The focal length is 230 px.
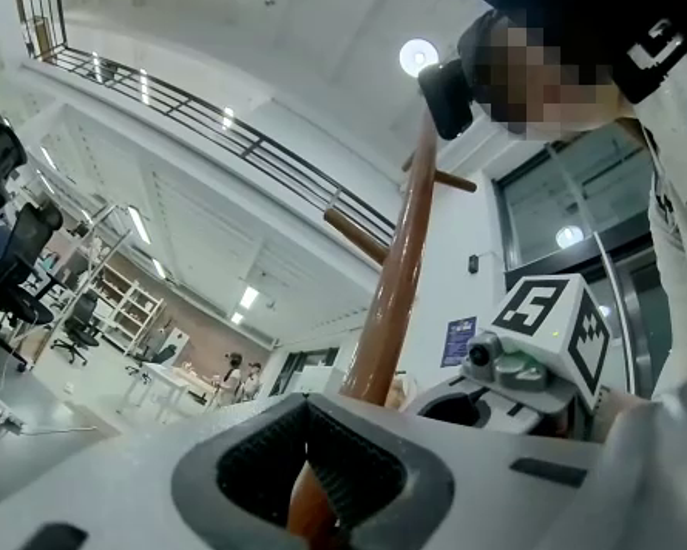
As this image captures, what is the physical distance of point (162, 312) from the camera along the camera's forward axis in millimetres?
4905

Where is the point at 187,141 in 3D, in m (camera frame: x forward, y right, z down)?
(1.978, -1.632, -1.483)

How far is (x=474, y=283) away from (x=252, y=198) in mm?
2411

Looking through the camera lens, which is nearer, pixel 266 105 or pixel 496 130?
pixel 496 130

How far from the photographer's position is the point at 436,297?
2596mm

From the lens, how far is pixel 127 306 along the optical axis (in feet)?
14.916

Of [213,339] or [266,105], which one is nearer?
[266,105]

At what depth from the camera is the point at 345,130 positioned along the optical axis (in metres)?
3.864

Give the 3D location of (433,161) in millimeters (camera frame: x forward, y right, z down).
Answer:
(289, 121, -148)

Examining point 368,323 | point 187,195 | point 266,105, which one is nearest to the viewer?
point 368,323

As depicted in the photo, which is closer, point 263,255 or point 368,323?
point 368,323

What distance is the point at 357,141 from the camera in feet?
12.805

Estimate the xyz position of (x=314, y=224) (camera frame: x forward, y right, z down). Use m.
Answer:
(2.483, -0.310, -0.548)

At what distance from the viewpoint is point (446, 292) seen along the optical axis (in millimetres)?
2486

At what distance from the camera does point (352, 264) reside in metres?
2.647

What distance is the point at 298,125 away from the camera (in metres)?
3.565

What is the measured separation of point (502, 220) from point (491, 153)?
1.118m

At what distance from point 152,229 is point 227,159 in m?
2.899

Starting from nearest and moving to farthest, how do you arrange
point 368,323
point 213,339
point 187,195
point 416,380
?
point 368,323
point 416,380
point 187,195
point 213,339

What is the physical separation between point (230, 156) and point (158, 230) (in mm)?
2585

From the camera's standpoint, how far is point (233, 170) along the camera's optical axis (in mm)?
2171

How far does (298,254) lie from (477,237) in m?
2.050

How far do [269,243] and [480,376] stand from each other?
3.076 metres
